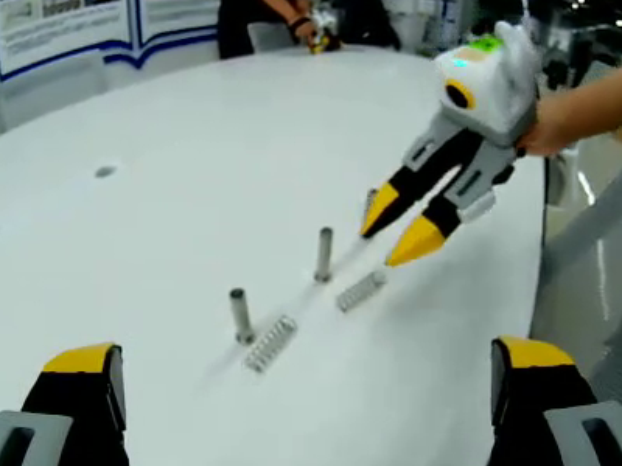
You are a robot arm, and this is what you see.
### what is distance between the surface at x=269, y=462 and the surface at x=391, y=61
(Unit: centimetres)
approx 147.2cm

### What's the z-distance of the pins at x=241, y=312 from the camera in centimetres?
Estimated at 23.0cm.

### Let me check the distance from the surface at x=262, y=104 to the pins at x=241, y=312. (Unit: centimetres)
60.2cm

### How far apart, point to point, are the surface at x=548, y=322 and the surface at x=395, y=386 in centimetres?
Approximately 20.2cm.

